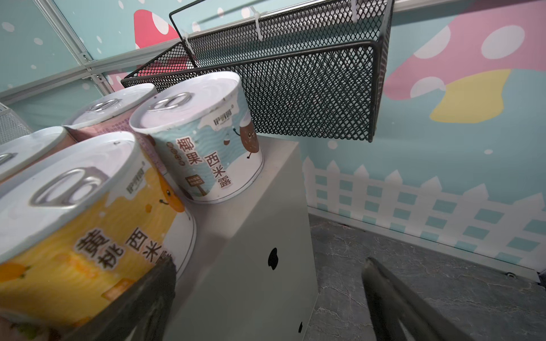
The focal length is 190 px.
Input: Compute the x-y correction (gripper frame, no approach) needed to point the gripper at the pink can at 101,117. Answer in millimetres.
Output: 122 millimetres to the left and 52 millimetres up
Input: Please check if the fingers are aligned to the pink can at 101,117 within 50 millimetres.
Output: nope
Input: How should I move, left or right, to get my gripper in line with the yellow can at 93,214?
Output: left
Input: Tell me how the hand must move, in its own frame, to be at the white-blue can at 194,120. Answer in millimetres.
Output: 38 millimetres to the left, 61 millimetres up and 40 millimetres forward
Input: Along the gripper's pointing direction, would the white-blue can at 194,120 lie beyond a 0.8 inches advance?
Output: yep
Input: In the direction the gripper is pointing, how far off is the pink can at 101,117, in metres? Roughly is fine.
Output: around 0.08 metres
